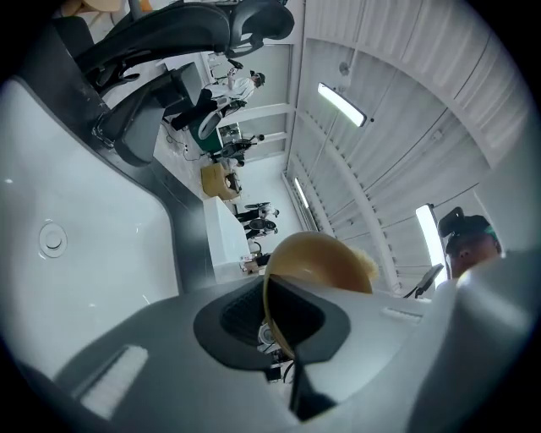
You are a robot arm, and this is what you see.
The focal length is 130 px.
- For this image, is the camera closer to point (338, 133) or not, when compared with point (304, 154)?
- Yes.
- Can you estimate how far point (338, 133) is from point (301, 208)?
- 2.65 metres.
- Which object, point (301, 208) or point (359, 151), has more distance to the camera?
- Point (301, 208).
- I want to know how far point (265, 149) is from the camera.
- 4.26 metres.
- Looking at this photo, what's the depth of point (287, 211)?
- 4.35 metres.
